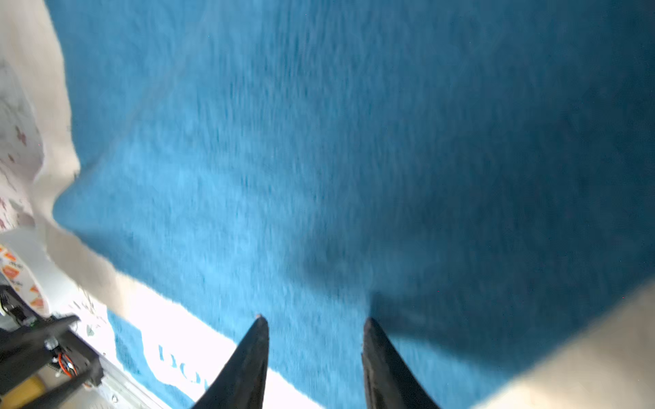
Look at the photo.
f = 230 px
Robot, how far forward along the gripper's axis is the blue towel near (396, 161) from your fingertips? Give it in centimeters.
1.2 centimetres

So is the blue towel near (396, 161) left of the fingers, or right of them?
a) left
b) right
b) right

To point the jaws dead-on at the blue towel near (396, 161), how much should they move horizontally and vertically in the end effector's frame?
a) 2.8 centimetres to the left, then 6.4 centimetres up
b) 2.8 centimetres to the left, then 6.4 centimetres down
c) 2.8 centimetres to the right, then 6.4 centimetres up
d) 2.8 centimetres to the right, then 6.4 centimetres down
c) 2.8 centimetres to the right, then 6.4 centimetres up

